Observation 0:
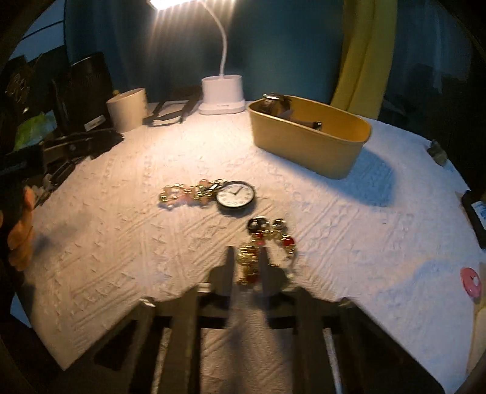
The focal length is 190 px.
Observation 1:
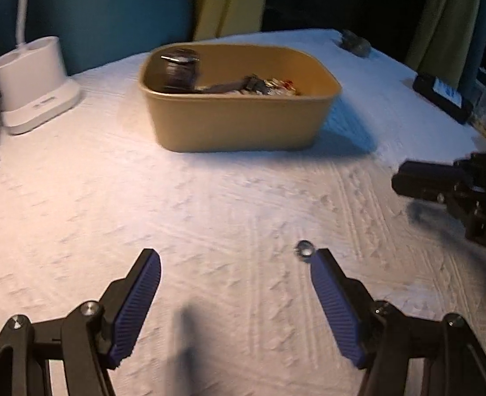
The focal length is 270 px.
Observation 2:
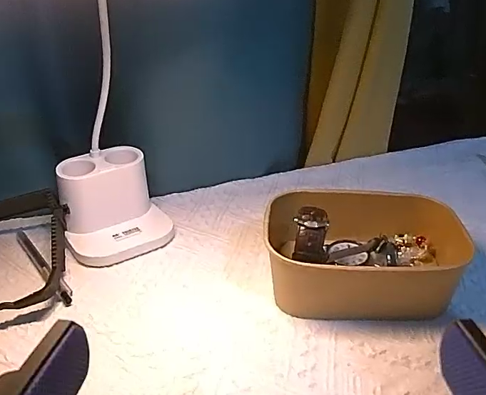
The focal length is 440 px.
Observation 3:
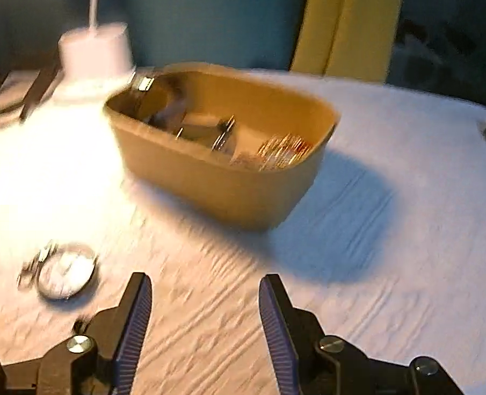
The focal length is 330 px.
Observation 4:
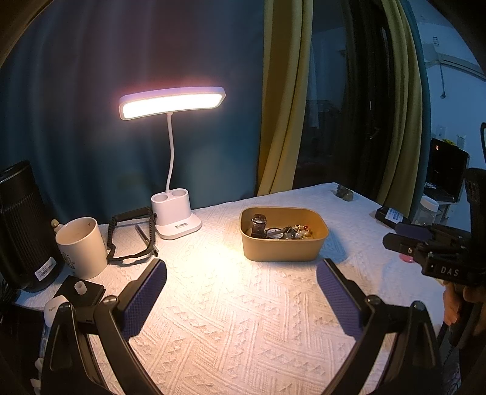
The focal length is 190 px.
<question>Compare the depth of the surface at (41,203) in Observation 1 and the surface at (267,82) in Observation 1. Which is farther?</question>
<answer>surface at (267,82) in Observation 1</answer>
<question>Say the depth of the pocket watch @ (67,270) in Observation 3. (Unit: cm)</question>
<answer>17.4</answer>
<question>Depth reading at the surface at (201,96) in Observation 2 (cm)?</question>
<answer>47.7</answer>
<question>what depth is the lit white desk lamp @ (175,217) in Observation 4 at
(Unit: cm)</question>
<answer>41.5</answer>
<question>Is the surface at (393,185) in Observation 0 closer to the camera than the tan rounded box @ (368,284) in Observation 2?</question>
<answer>Yes</answer>
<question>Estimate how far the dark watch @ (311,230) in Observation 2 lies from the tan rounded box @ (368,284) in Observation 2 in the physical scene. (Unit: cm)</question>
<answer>5.7</answer>
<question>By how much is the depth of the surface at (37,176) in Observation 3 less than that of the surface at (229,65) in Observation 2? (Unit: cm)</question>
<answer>22.9</answer>
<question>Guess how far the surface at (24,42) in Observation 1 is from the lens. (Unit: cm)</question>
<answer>20.5</answer>
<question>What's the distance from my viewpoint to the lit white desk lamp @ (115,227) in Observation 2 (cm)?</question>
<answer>42.3</answer>
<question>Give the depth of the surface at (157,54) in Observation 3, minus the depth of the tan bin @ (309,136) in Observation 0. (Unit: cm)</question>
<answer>24.0</answer>
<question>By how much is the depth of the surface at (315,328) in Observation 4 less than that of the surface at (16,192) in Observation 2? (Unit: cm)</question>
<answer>23.9</answer>
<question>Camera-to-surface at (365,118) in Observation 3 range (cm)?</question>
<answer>34.8</answer>
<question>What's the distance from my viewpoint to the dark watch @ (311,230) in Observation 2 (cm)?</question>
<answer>31.7</answer>
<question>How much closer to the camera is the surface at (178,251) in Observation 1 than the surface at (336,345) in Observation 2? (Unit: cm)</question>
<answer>14.3</answer>
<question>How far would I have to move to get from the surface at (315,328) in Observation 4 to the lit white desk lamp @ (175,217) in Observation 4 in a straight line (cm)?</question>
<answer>36.1</answer>
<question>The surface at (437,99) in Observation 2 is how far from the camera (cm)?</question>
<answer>108.8</answer>
